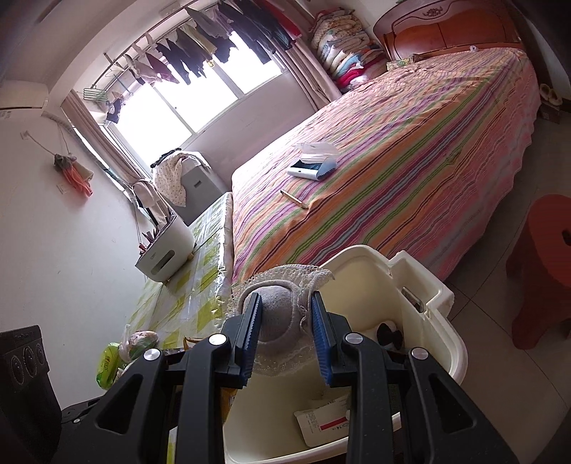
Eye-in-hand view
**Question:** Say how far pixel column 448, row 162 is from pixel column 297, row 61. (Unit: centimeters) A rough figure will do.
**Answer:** From pixel column 448, row 162 to pixel column 297, row 61 it is 267 cm.

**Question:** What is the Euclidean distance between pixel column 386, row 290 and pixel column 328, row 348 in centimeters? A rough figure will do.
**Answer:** Measured in 3D, the distance from pixel column 386, row 290 to pixel column 328, row 348 is 16 cm.

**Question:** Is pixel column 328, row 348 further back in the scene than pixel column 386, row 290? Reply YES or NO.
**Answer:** NO

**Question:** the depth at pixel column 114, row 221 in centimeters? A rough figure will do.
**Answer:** The distance from the camera to pixel column 114, row 221 is 119 cm.

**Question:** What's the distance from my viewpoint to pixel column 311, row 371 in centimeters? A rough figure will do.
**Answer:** The depth of pixel column 311, row 371 is 28 cm.

